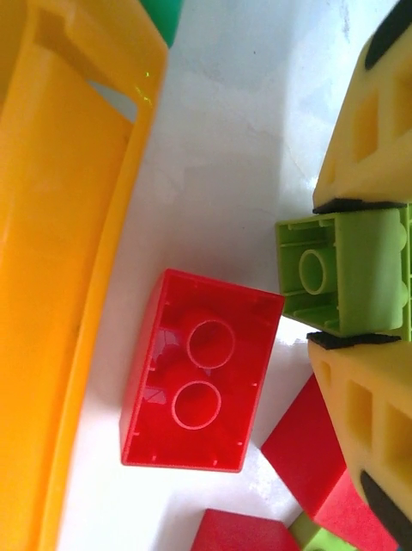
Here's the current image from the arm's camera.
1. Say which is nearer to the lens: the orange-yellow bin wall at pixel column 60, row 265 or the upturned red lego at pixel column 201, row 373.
the orange-yellow bin wall
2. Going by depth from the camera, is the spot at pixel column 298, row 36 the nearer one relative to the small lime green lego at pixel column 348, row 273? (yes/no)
no
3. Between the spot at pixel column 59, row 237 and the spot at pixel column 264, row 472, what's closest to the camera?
the spot at pixel column 59, row 237
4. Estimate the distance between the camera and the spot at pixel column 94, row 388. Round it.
10 cm
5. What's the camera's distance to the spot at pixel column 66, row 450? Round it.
7 cm
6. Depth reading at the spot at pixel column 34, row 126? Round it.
5 cm
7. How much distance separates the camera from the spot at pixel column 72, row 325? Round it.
6 cm
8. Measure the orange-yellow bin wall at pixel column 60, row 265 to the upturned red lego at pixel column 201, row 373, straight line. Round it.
4 cm
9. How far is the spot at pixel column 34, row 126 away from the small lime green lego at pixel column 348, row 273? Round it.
7 cm
